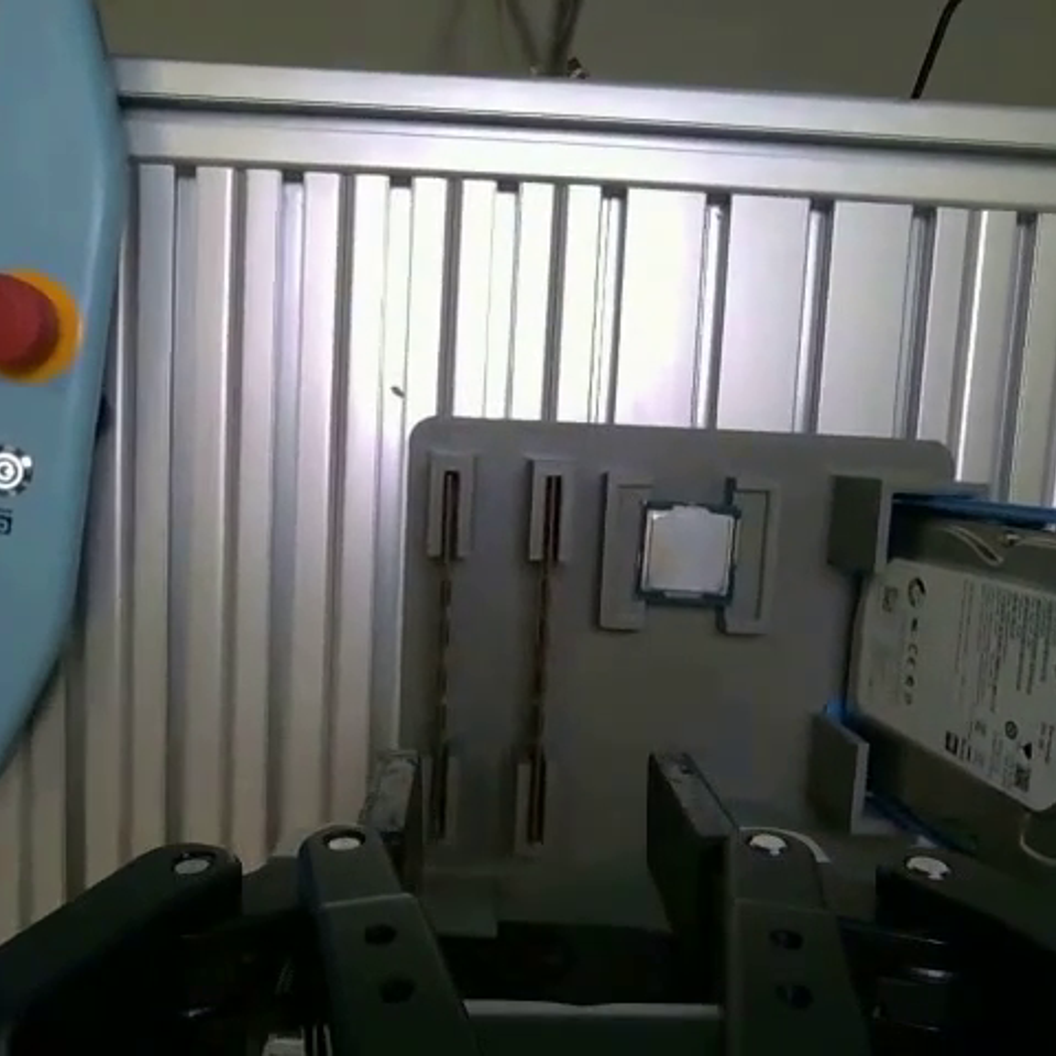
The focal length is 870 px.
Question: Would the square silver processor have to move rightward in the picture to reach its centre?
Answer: no

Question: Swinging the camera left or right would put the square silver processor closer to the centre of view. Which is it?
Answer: right

